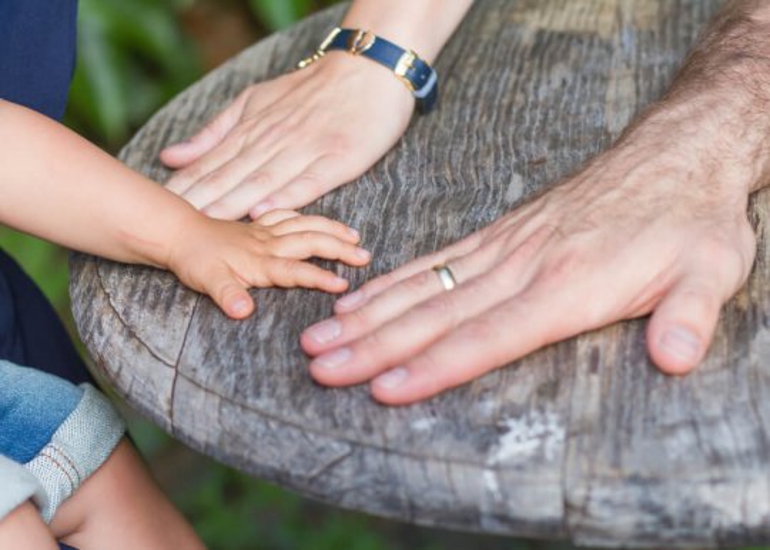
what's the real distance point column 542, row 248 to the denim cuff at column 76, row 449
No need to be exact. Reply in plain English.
Roughly 27cm.
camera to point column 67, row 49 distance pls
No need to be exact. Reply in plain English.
Roughly 113cm.
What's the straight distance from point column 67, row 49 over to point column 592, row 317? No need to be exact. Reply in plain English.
It's about 38cm.
